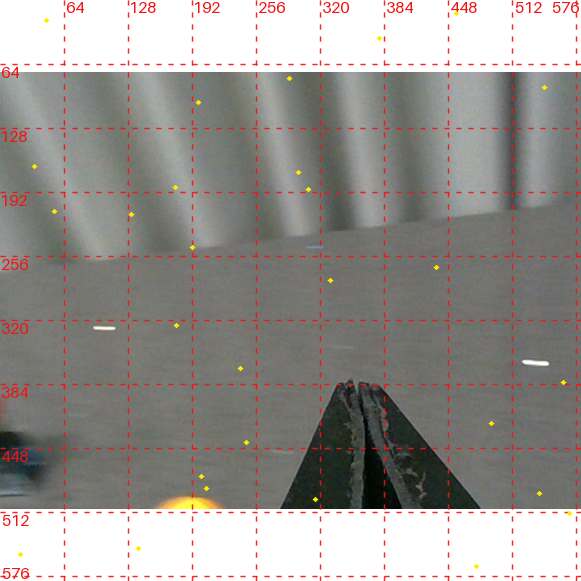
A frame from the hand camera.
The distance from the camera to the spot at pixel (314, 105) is sixty centimetres.
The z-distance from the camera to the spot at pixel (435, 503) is seven centimetres.
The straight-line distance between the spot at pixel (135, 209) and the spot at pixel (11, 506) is thirty-seven centimetres.
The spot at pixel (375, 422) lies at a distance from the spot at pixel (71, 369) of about fifty-three centimetres.
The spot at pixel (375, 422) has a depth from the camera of eight centimetres.
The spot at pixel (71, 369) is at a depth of fifty-six centimetres.
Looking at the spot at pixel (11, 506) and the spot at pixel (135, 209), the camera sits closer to the spot at pixel (11, 506).
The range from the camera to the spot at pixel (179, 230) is seventy-three centimetres.
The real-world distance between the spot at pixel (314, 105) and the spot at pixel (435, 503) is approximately fifty-eight centimetres.
